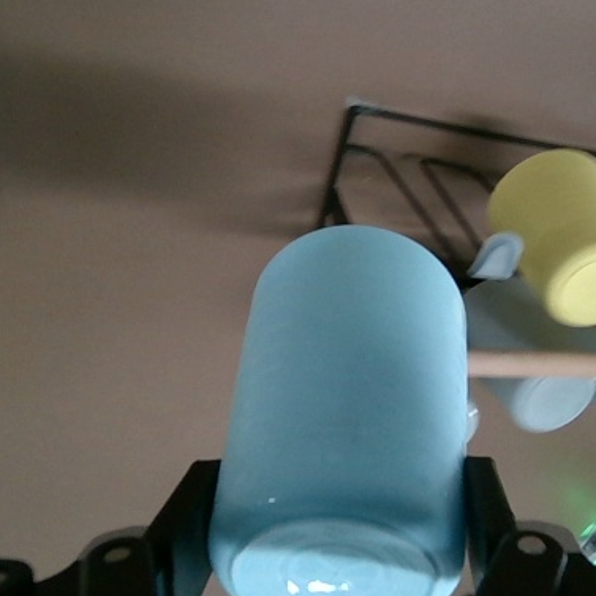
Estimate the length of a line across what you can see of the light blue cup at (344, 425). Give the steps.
True span ≈ 5.5 cm
Edges: (230, 424), (465, 428)
Apparent span = √((465 - 230)² + (428 - 424)²) = 235 px
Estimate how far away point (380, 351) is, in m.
0.14
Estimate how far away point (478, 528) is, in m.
0.12
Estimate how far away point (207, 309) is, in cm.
45.8
